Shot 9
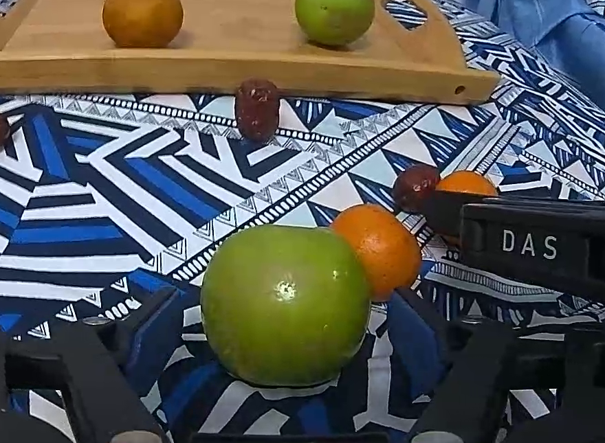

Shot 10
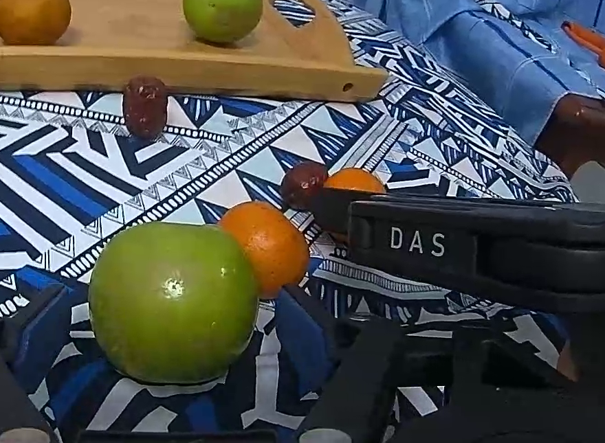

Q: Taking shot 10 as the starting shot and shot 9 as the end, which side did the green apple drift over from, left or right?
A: left
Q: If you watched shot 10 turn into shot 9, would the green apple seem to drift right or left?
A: right
